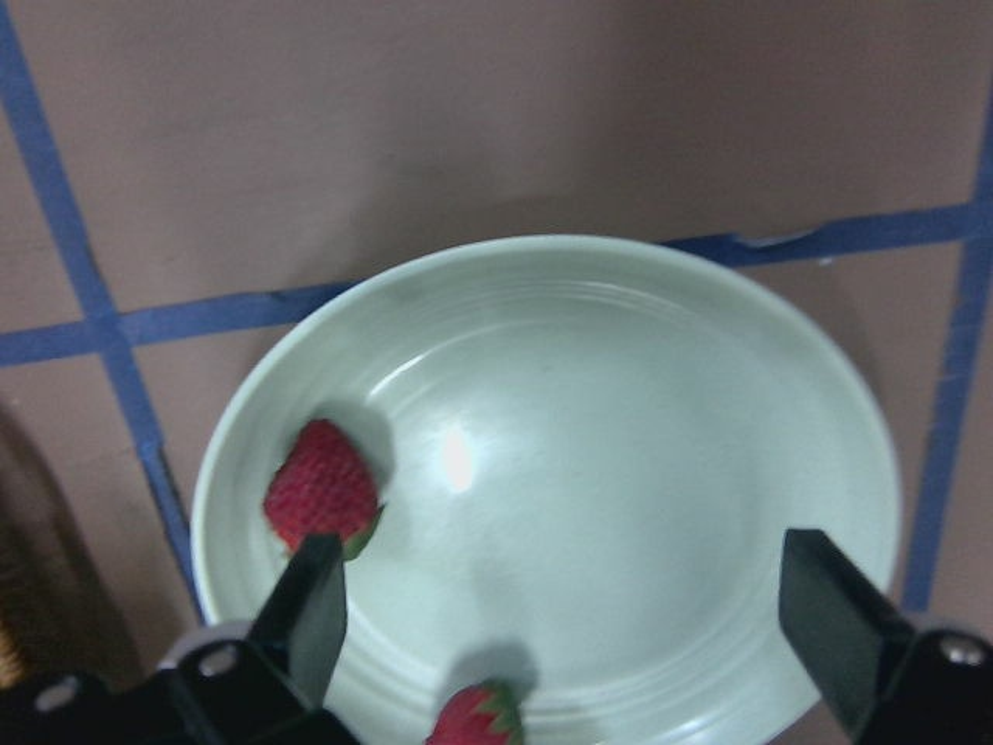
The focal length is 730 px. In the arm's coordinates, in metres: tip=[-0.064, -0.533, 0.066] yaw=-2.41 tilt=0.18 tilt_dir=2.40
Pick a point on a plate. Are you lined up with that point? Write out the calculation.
Plate: at (598, 422)
Spot straight below the gripper: (549, 436)
Offset right in the image ≈ 0.015 m
Offset up in the image ≈ 0.004 m
Image right, in the arm's axes = (cos(yaw), sin(yaw)) = (cos(-2.41), sin(-2.41)) = (-0.744, -0.668)
Image up, in the arm's axes = (-sin(yaw), cos(yaw)) = (0.668, -0.744)
Move = offset right × image right + offset up × image up = 0.015 × (-0.744, -0.668) + 0.004 × (0.668, -0.744) = (-0.008, -0.013) m
Goal = tip + move = (-0.064, -0.533) + (-0.008, -0.013) = (-0.072, -0.546) m
Length of the move = √((-0.008)² + (-0.013)²) = 0.015 m
Lined up (within 0.02 m)? 0.015 < 0.02, so yes
